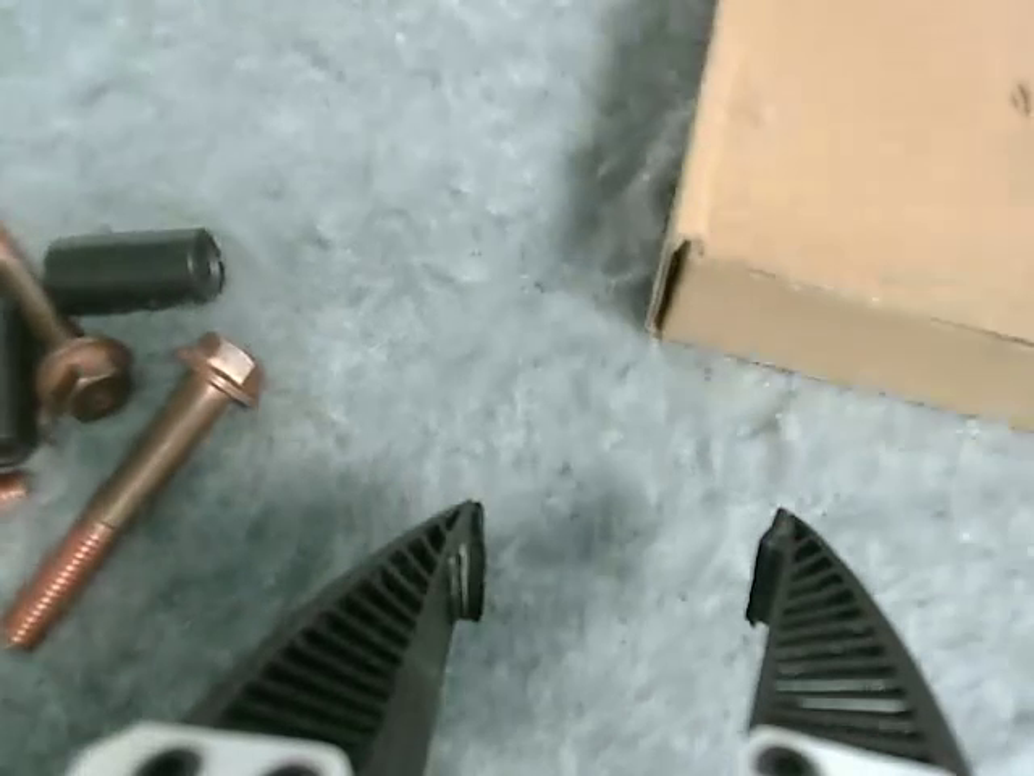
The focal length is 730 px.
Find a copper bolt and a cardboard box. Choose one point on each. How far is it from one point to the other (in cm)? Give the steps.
Copper bolt: pixel (223, 375), depth: about 14.6 cm
Cardboard box: pixel (849, 243), depth: about 16.9 cm
Offset in the image plane: about 13.8 cm
Depth offset = 16.9 - 14.6 = 2.3 cm
Total distance = sqrt(offset in the image plane^2 + depth offset^2) = sqrt(13.8^2 + 2.3^2) = 14.0 cm
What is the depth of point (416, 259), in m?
0.171
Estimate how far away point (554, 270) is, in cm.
16.9
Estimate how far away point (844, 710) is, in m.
0.080
